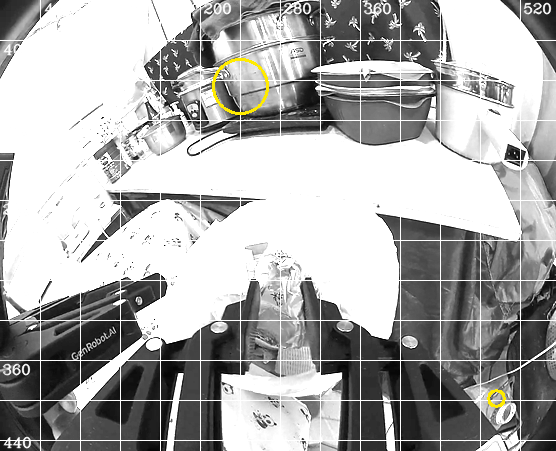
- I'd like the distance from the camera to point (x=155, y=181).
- About 0.521 m.
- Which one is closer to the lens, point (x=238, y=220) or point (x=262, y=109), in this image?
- Point (x=238, y=220).
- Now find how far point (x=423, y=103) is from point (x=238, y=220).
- About 0.368 m.
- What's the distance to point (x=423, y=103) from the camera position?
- About 0.251 m.
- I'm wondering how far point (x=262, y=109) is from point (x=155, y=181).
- About 0.347 m.
